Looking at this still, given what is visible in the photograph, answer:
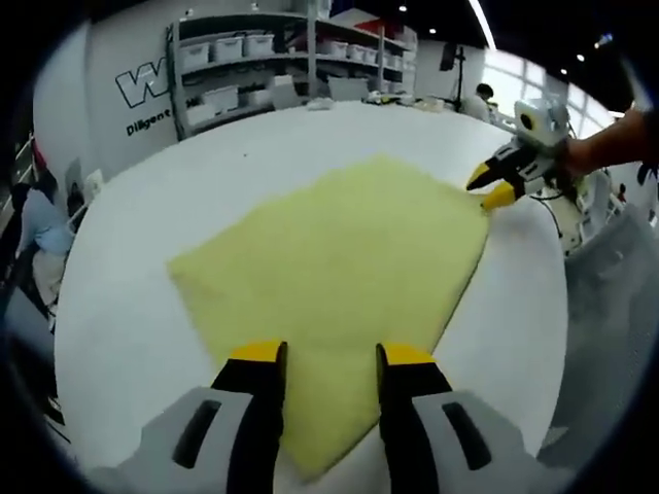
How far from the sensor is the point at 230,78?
1.78m

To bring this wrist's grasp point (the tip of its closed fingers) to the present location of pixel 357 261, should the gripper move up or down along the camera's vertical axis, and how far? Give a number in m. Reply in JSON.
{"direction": "up", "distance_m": 0.037}

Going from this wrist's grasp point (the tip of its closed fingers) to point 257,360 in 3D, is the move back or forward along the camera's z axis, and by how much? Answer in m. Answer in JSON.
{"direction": "back", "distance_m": 0.036}

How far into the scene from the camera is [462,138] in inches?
23.16

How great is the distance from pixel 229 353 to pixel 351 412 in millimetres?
86

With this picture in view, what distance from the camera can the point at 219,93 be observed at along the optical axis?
5.084ft

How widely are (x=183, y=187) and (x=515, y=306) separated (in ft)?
1.64

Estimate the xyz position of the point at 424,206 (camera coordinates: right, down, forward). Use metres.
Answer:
(0.109, -0.048, 0.244)

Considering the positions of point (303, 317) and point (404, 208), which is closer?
point (303, 317)

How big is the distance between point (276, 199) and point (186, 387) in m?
0.22

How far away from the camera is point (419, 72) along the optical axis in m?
3.79

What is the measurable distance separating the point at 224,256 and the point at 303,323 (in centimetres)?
10.2

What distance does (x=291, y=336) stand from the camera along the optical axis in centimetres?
13.1

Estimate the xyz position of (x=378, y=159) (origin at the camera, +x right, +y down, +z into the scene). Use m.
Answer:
(0.079, -0.153, 0.358)

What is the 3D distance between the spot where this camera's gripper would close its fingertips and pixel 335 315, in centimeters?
2.1

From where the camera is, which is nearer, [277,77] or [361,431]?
[361,431]

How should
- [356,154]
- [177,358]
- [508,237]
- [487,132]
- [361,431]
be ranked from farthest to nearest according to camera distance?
1. [487,132]
2. [356,154]
3. [508,237]
4. [177,358]
5. [361,431]

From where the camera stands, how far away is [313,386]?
105mm

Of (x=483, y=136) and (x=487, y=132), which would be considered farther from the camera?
(x=487, y=132)

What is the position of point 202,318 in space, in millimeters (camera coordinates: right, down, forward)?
(-101, 56, 140)

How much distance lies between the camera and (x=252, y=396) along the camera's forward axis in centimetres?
6.1

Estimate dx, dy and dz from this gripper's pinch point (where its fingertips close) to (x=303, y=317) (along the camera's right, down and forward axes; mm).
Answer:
(-18, -2, 19)

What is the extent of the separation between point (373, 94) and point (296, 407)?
144.9cm

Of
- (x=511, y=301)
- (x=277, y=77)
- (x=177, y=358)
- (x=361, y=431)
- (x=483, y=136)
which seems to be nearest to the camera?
(x=361, y=431)

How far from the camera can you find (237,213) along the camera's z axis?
247 mm

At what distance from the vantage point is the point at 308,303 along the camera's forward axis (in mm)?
152

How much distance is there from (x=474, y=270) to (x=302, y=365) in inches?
6.68
